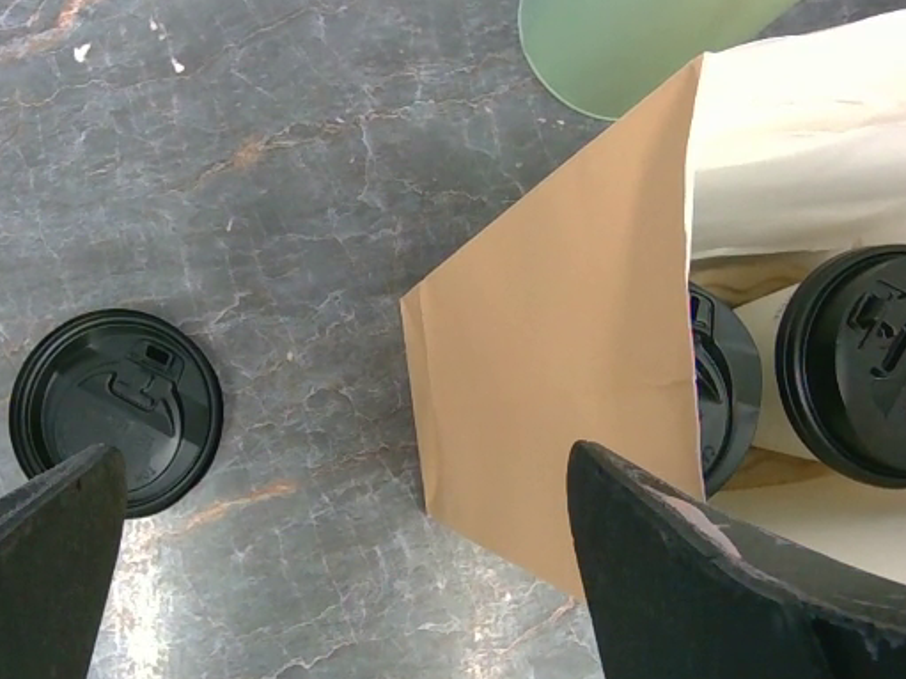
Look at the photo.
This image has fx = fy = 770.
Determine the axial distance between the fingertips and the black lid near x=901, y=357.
approx. 9.2 centimeters
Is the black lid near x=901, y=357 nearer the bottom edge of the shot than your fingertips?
no
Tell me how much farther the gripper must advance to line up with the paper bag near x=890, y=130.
approx. 8.4 centimeters
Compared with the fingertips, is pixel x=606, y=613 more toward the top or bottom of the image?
bottom
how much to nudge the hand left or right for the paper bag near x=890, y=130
13.7 centimeters to the right
